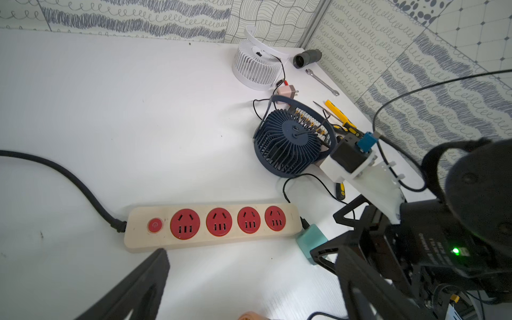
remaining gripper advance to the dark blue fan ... 0.27 metres
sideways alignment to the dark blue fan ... Right: 0.08 metres
